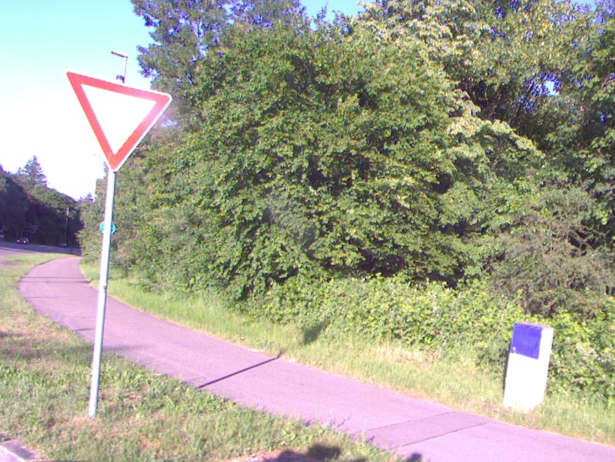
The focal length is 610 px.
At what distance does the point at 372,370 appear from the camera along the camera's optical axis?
9.20m

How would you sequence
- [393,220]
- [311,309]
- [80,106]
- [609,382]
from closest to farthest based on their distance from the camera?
[80,106] → [609,382] → [311,309] → [393,220]

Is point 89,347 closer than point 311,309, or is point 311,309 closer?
point 89,347

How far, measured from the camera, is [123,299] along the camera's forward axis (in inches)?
775

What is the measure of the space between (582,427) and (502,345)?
2784 mm

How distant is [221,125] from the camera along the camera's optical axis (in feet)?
53.6

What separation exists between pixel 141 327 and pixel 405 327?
547cm

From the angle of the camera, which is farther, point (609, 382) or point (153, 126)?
point (609, 382)

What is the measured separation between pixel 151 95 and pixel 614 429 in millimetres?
5875

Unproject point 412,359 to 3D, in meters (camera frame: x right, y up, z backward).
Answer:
(1.79, -2.12, -10.32)

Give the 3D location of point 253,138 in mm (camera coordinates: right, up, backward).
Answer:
(-1307, 2249, -16651)

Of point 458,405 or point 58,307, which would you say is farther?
point 58,307

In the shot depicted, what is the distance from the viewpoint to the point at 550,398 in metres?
8.04

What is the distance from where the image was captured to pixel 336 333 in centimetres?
1194

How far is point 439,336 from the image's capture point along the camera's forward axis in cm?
1066

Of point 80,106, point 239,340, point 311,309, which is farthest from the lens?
point 311,309

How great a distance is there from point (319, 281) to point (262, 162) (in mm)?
2948

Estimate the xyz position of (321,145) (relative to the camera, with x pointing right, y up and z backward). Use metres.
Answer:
(0.36, 1.82, -14.19)

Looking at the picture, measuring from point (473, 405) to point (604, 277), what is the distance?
686 cm

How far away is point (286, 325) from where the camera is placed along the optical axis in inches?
543

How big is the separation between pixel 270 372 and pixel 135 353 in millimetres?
2185

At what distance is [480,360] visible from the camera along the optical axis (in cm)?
921

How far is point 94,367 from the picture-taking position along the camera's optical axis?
8.05 m
